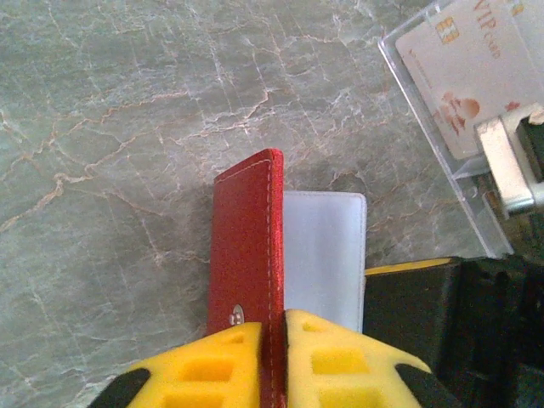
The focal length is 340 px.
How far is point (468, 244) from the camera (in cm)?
22.5
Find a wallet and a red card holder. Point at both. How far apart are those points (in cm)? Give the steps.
Wallet: pixel (261, 223), depth ≈ 10.2 cm
Red card holder: pixel (246, 278), depth ≈ 11.0 cm
Gap in the image plane ≈ 1.9 cm
Depth gap = 11.0 - 10.2 = 0.8 cm
Distance = sqrt(gap in the image plane^2 + depth gap^2) = sqrt(1.9^2 + 0.8^2) = 2.1 cm
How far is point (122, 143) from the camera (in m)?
0.151
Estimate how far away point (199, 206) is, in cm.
16.3
